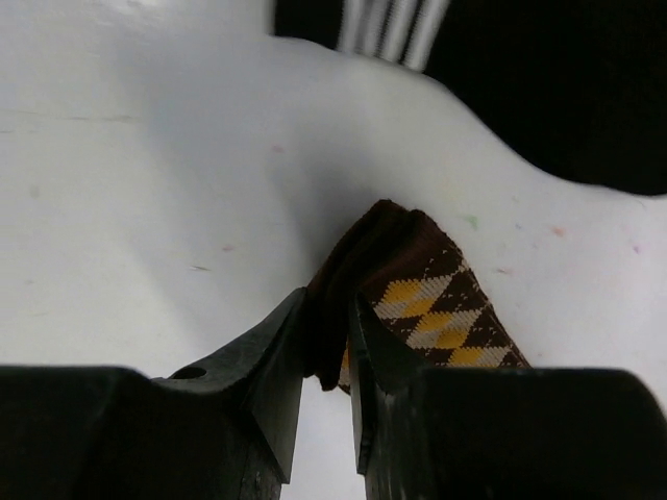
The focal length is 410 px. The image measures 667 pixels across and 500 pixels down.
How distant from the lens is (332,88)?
12.9 cm

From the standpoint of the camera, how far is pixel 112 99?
12.3 cm

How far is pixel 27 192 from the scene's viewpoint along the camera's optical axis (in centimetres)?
13.5

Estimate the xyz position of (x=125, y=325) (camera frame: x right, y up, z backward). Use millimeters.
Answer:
(-90, -32, -168)

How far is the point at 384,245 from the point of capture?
0.145 metres

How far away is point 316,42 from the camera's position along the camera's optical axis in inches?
4.65

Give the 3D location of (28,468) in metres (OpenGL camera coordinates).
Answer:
(-0.023, -0.016, -0.029)

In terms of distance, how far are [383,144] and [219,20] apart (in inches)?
2.44

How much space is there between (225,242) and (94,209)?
4.5 centimetres

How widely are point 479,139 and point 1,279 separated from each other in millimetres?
182

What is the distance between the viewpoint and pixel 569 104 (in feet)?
0.436

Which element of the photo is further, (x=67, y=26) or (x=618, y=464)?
(x=67, y=26)

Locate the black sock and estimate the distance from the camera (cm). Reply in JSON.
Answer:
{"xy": [521, 83], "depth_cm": 13.0}

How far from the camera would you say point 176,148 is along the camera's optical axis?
5.23 inches

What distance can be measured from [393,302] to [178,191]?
0.284ft

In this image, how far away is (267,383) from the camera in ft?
0.281

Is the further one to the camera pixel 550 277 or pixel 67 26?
pixel 550 277

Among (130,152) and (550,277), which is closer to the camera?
(130,152)
